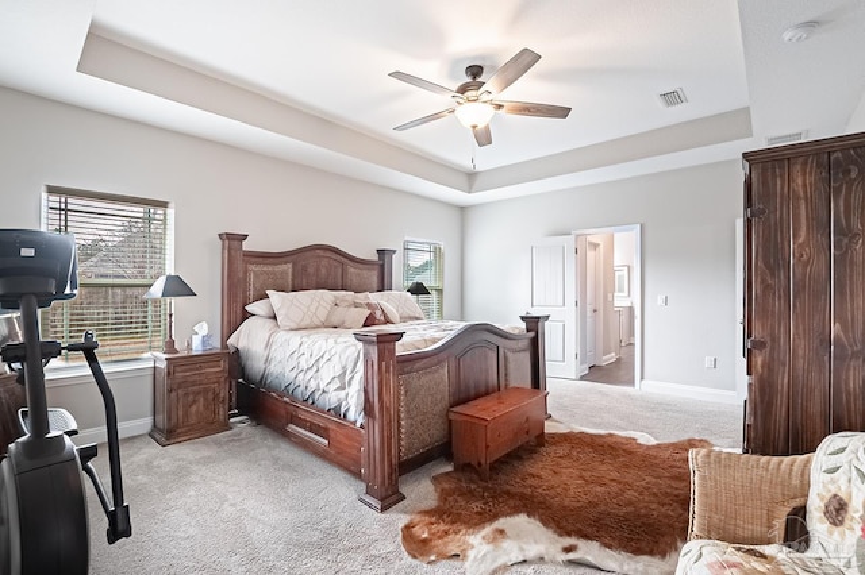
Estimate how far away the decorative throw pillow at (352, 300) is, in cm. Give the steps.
Opposite edges: (334, 298), (371, 300)
Actual size ≈ 39.9 cm
Size in the image = √((371 - 334)² + (300 - 298)²) = 37 px
Focal length ≈ 420 px
Distance from the camera = focal length × actual size / size in the image = 420 × 39.9 / 37 = 452.9 cm
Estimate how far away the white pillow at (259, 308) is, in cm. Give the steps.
Opposite edges: (244, 308), (273, 308)
Actual size ≈ 27.9 cm
Size in the image = 273 - 244 = 29 px
Distance from the camera = focal length × actual size / size in the image = 420 × 27.9 / 29 = 404.1 cm
